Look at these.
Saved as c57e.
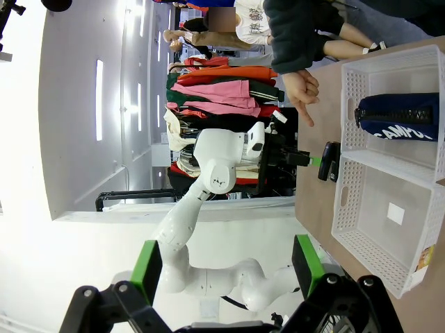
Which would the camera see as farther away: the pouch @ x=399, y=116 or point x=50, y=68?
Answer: point x=50, y=68
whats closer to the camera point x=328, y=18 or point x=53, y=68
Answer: point x=328, y=18
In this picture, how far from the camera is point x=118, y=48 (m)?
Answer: approx. 3.41 m
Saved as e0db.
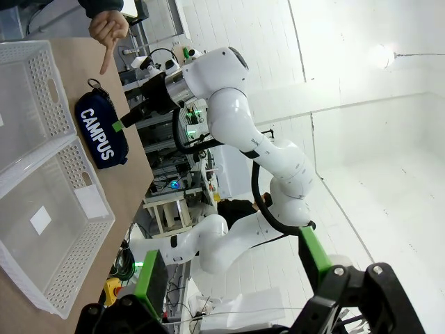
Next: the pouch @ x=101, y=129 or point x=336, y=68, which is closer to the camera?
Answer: the pouch @ x=101, y=129
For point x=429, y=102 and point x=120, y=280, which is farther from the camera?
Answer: point x=429, y=102
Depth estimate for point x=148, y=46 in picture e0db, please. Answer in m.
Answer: approx. 3.58 m
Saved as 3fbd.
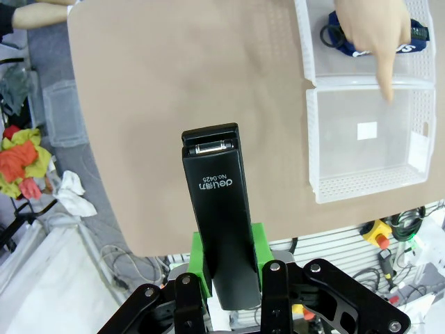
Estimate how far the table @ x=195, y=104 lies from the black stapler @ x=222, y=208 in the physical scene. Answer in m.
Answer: approx. 0.36 m
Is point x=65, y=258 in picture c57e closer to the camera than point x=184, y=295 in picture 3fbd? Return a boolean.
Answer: false
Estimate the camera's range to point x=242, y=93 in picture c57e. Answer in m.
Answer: approx. 1.70 m
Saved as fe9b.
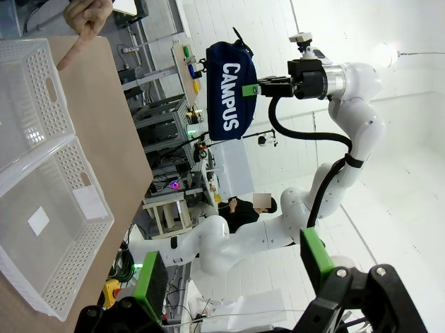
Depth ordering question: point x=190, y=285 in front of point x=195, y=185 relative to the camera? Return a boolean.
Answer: true
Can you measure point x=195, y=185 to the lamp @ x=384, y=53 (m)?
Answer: approx. 2.97 m
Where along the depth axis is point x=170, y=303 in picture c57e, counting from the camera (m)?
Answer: approx. 1.75 m
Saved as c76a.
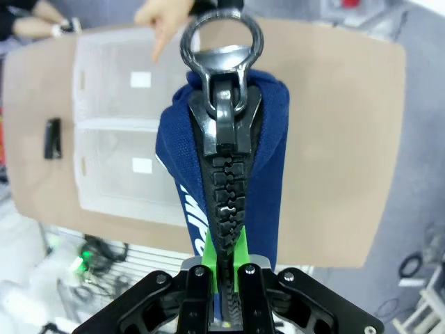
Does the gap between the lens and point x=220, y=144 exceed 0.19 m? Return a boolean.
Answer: false
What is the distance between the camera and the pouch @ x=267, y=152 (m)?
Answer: approx. 0.11 m
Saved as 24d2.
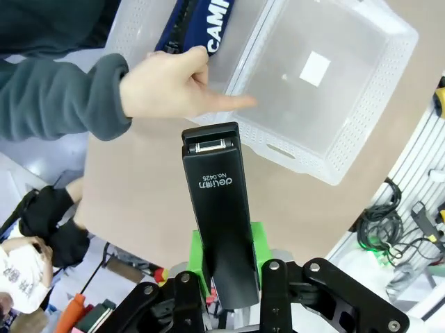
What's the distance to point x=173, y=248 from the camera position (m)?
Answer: approx. 0.59 m
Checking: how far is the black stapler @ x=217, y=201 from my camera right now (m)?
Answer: approx. 0.12 m
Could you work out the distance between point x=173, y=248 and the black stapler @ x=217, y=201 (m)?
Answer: approx. 0.51 m
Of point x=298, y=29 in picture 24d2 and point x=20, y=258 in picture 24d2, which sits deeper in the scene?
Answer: point x=20, y=258 in picture 24d2
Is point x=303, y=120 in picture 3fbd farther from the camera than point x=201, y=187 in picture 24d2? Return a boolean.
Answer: true
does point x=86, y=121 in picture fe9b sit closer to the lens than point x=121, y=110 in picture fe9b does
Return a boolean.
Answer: true
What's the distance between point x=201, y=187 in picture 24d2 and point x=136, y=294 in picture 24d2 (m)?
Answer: approx. 0.06 m
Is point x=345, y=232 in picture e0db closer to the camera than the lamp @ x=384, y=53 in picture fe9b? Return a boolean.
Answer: false
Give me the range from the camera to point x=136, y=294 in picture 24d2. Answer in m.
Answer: approx. 0.10 m
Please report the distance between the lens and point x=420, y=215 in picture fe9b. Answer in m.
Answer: approx. 2.93 m
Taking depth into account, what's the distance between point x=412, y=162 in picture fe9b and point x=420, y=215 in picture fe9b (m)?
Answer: approx. 1.51 m
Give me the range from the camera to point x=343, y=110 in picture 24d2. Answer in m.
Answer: approx. 0.39 m
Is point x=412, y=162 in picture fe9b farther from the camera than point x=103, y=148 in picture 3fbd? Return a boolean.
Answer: true
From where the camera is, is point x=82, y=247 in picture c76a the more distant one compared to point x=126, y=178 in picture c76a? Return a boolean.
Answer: true
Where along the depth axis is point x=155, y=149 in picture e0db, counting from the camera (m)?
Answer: approx. 2.55 m
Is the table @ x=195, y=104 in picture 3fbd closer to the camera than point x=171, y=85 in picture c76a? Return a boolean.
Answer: true
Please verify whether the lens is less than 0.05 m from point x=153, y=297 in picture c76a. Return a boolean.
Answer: false
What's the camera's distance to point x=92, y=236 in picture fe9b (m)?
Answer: approx. 0.49 m
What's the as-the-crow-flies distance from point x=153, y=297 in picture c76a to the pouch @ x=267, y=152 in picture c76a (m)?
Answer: approx. 0.08 m
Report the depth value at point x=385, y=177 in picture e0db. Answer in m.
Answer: approx. 3.92 m
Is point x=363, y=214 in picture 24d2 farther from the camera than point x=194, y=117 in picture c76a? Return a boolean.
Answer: true
